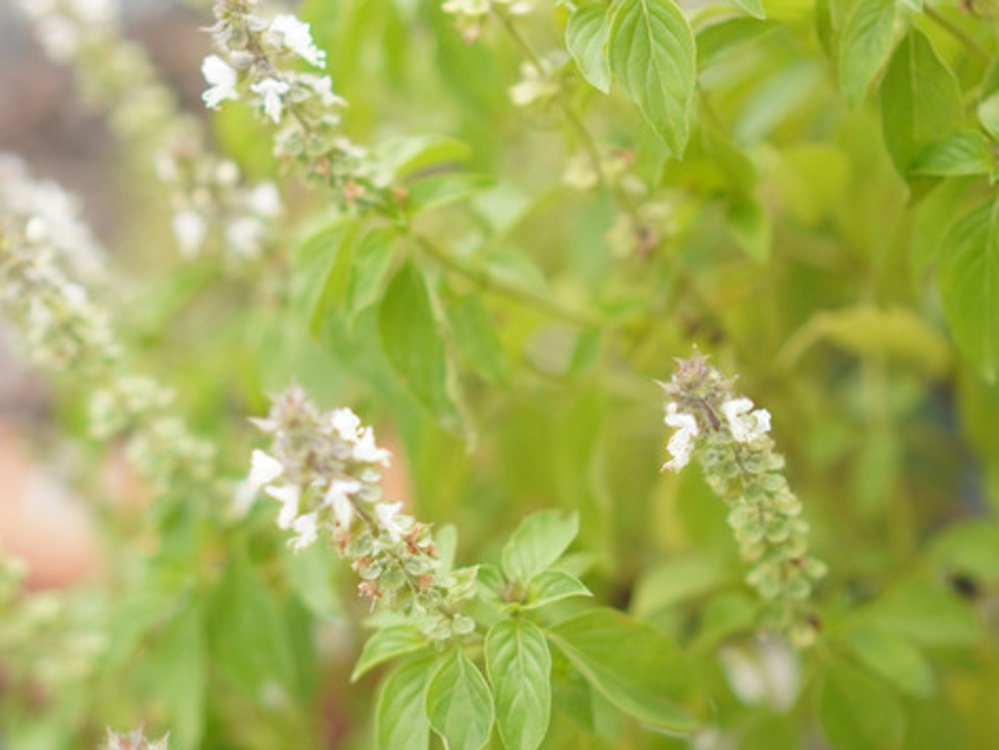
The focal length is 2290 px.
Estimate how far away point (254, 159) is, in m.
0.54
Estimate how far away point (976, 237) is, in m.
0.43
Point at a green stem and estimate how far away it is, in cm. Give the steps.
Location: (505, 286)
Edge pixels: (412, 237), (600, 326)
Apparent size = √((600 − 412)² + (326 − 237)²) = 208 px
Actual size ≈ 4.3 cm
Depth = focal length × actual size ÷ apparent size = 2290 × 4.3 ÷ 208 = 47.3 cm
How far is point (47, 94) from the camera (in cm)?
113.3
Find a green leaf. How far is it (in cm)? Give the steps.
Location: (978, 284)
Edge pixels: (978, 208), (981, 375)
Apparent size = √((981 − 978)² + (375 − 208)²) = 167 px
Actual size ≈ 3.1 cm
Depth = focal length × actual size ÷ apparent size = 2290 × 3.1 ÷ 167 = 42.5 cm
